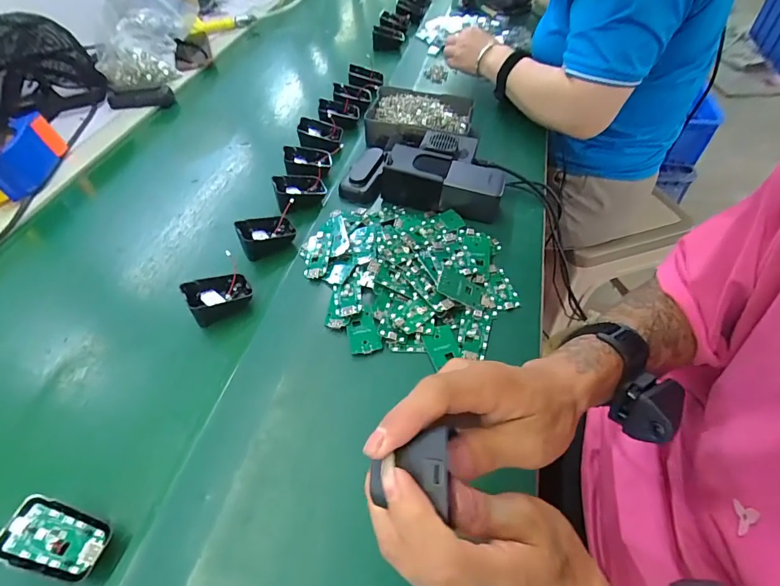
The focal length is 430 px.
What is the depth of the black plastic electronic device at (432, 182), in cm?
59.4
